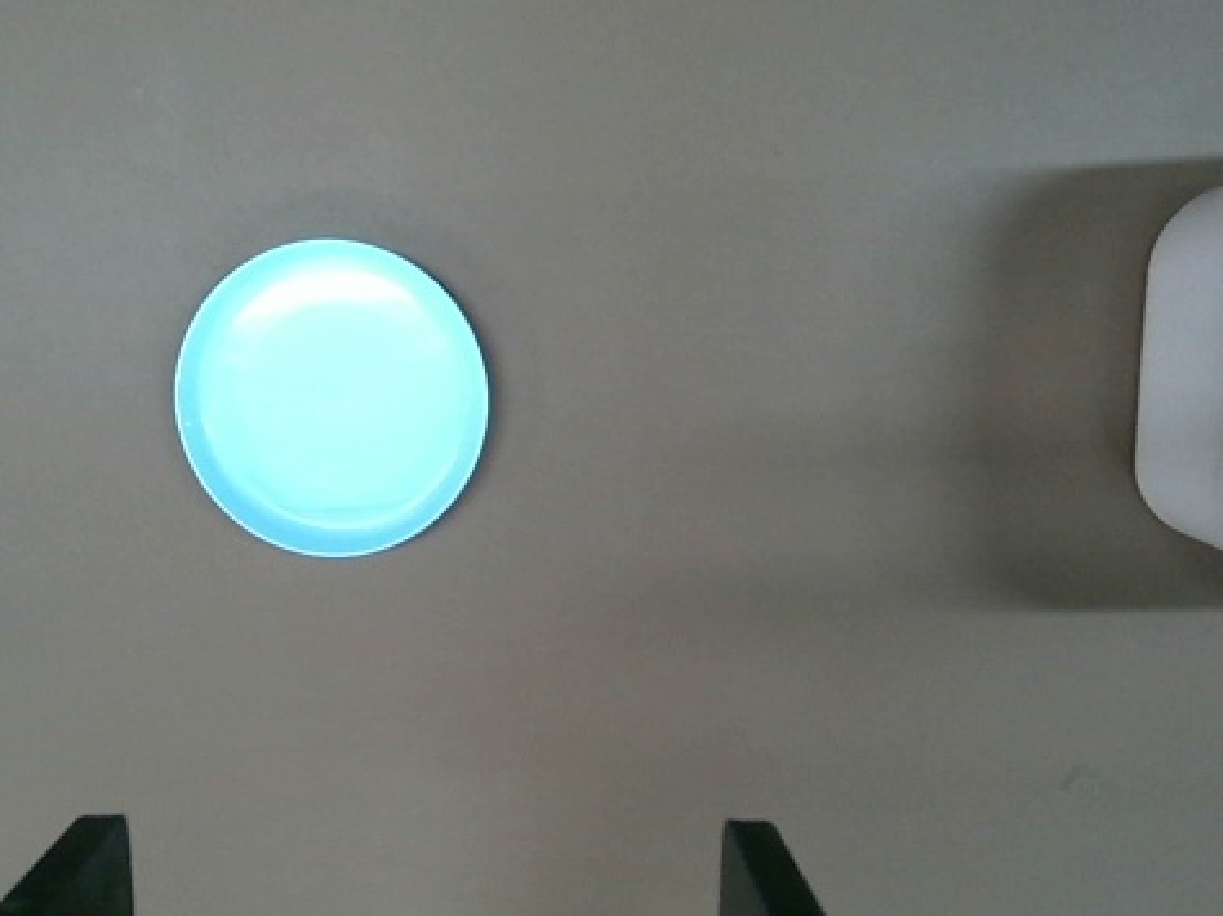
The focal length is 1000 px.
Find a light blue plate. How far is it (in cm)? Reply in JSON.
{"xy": [334, 398], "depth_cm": 59.8}
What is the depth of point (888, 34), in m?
0.552
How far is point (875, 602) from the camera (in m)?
0.606
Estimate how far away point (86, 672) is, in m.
0.641
